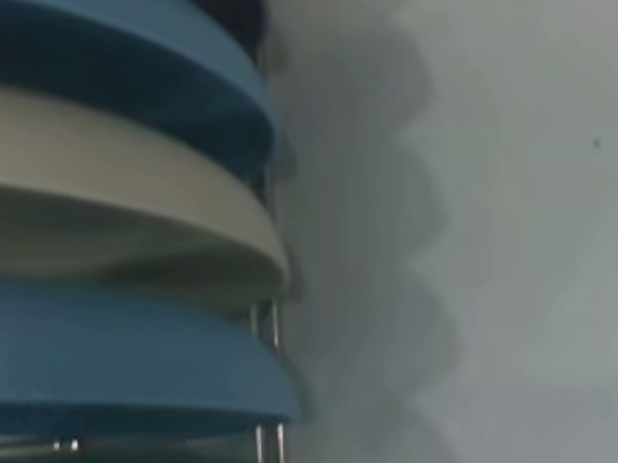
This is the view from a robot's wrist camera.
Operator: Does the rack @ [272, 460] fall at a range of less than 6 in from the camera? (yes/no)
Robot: no
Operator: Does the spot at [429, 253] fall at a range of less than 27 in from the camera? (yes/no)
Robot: yes
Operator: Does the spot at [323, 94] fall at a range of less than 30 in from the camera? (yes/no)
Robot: yes
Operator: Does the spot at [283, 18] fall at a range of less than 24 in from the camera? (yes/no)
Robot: yes
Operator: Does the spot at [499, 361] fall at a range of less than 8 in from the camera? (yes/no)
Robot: no
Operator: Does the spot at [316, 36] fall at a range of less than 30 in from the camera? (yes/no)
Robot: yes
